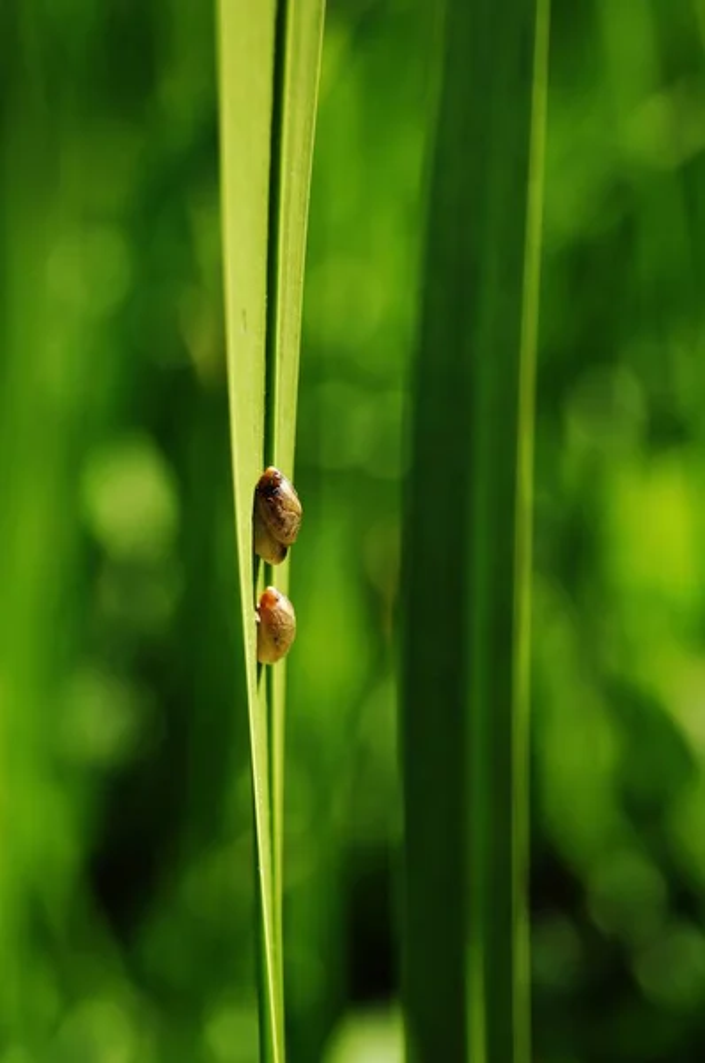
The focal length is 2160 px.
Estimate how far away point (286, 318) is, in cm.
21.1
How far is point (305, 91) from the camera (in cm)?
21.0
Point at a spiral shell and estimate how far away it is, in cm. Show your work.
Position in the image: (275, 516)
Endpoints: (273, 466), (273, 564)
Apparent size = 564 − 466 = 98 px
Physical size ≈ 1.0 cm
Depth = focal length × physical size / apparent size = 2160 × 1.0 / 98 = 22.0 cm
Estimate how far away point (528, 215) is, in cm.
27.9
